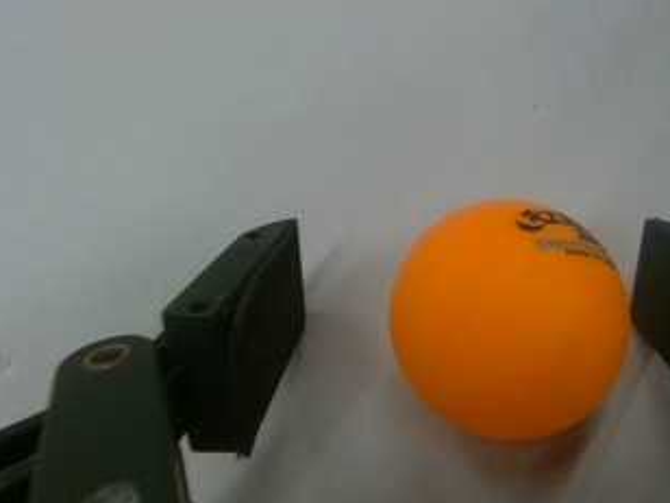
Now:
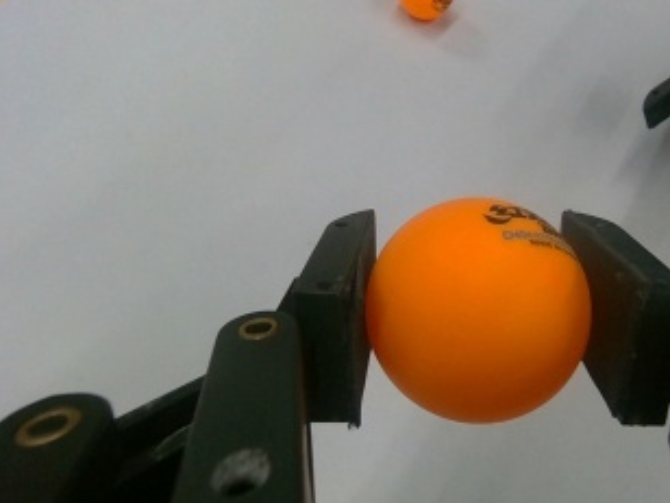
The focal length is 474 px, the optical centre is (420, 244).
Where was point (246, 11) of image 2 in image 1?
out of view
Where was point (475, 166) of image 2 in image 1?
[444, 156]
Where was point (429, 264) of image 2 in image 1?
moved
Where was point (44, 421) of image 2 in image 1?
on the gripper
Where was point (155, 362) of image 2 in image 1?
out of view
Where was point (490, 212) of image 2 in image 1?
moved
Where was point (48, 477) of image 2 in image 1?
on the gripper
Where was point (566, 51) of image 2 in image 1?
out of view
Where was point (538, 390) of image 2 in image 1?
on the gripper
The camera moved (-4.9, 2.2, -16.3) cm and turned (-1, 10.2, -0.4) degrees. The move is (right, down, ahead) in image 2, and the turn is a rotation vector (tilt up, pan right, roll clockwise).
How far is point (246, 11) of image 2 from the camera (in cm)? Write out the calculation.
Match in image 1: out of view, so can't triangulate
Depth by eye ≈ 31.5 cm
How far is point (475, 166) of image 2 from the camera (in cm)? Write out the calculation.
Match in image 1: (444, 156)
Lens distortion: small
Corrected for the turn = (444, 156) rotated by (1, -10.2, 0.4) degrees = (360, 147)
Shift in x = 360 - 475 = -115 px
Pixels from centre = 360 - 420 = -60 px
Depth = (focal length × move right - pixels from centre × move ahead) / shift = (474 × (-4.9) - (-60) × (-16.3)) / (-115) = (-2322.6 - 978) / (-115) = -3300.6 / (-115) = 28.7 cm
